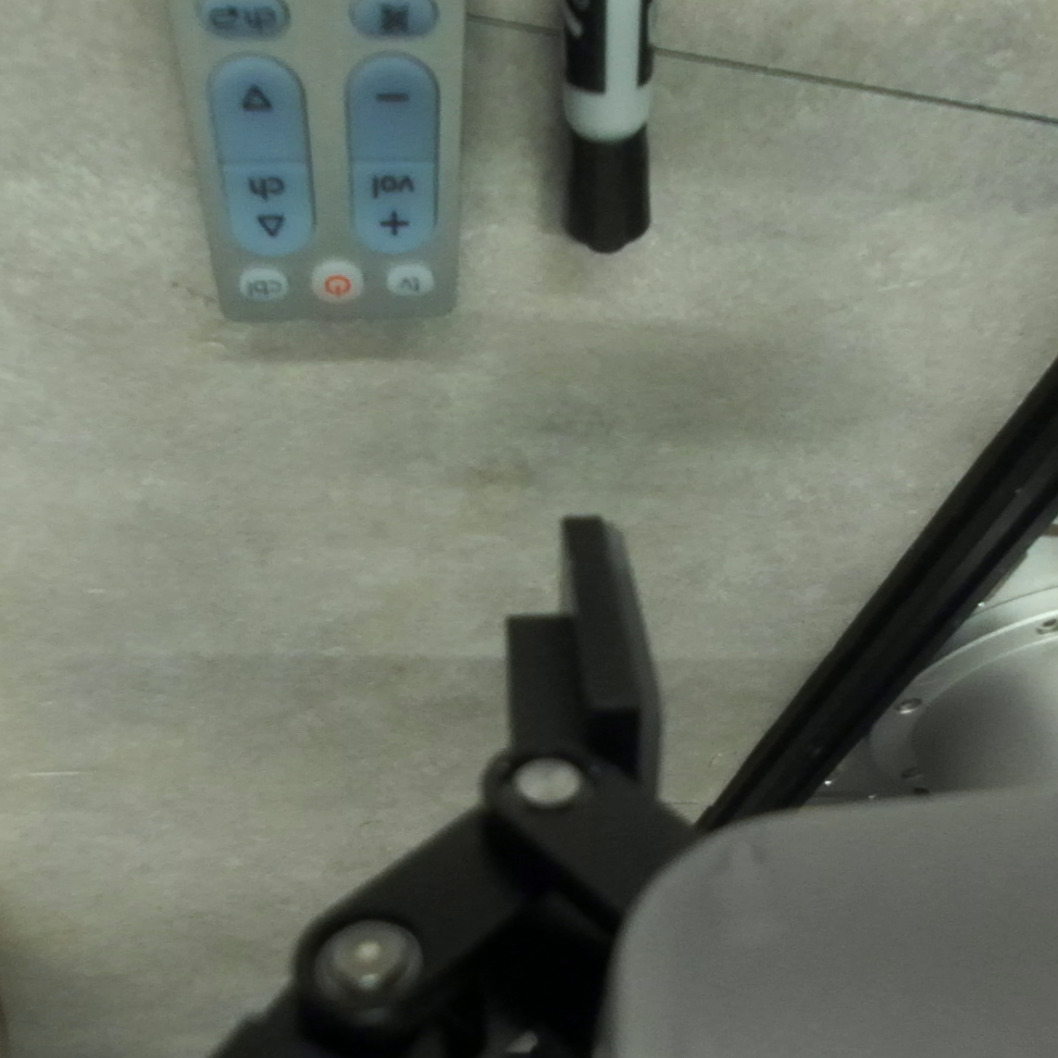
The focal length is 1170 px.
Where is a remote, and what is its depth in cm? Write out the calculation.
Location: (318, 24)
Edge pixels: (190, 131), (459, 131)
Apparent size = 459 - 190 = 269 px
Real size ≈ 4.6 cm
Depth = focal length · real size / apparent size = 1170 · 4.6 / 269 = 20.0 cm
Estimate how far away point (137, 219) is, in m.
0.235
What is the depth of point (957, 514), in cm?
33.8
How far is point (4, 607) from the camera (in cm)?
32.4
